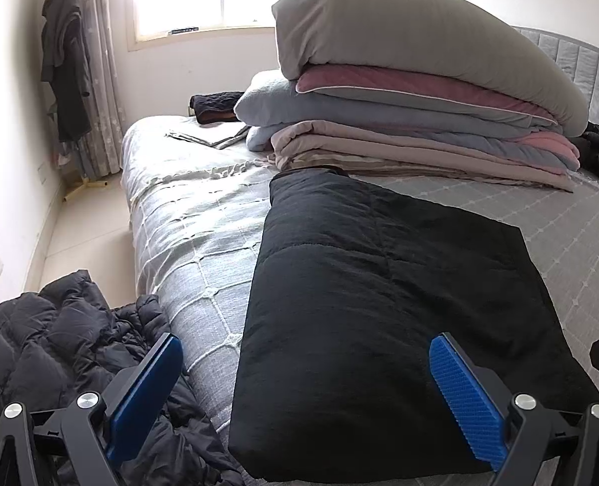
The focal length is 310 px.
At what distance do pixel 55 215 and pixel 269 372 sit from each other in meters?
1.811

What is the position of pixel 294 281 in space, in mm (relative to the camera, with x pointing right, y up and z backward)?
(-3, -27, -218)

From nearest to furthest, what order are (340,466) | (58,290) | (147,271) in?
(340,466), (58,290), (147,271)

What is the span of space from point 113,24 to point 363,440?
1971mm

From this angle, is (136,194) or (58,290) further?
(136,194)

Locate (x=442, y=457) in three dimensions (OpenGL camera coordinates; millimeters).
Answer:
(84, -126, -135)

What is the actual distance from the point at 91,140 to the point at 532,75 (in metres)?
1.970

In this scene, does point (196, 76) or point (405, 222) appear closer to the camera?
point (405, 222)

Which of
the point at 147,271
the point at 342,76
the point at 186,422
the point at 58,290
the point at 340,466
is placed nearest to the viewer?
the point at 340,466

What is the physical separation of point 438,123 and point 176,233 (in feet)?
1.927

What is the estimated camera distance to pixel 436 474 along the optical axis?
0.145 meters

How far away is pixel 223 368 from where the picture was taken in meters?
0.240

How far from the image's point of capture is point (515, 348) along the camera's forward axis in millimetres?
179

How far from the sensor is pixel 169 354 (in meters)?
0.096

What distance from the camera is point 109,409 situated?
63 millimetres

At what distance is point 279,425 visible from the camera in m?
0.134

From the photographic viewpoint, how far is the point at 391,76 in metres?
0.556

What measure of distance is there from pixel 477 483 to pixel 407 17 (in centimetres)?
69.5

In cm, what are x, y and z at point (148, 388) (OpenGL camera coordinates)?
(-4.6, -4.4, -7.9)

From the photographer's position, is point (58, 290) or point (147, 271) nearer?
point (58, 290)

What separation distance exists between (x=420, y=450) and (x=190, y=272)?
295mm

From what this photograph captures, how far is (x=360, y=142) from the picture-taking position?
1.993 ft

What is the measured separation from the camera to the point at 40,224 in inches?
44.99
